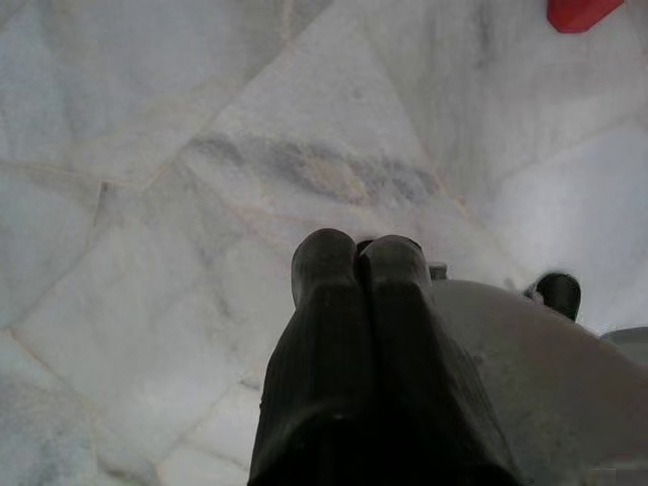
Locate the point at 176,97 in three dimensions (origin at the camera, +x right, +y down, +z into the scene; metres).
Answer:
(-0.228, -0.225, 0.637)

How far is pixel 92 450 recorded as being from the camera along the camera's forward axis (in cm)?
65.9

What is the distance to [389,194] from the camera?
2.076 feet

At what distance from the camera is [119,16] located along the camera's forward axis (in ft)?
2.092

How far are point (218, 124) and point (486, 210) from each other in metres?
0.433

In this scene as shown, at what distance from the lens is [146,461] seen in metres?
0.657

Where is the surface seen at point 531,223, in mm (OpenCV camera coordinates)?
(319, -31, 633)

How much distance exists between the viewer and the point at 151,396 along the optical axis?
654 mm

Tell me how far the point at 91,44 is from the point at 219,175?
0.288 meters

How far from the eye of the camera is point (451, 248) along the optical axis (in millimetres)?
634

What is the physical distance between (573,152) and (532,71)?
5.51 inches

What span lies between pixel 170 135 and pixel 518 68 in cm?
54.6

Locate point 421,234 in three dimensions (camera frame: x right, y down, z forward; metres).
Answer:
(0.150, -0.014, 0.634)

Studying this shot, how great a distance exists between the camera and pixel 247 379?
2.133ft

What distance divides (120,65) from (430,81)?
1.573 feet

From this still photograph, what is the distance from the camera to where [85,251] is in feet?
2.127

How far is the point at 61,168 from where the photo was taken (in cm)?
64.5

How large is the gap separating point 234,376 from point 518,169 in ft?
1.792
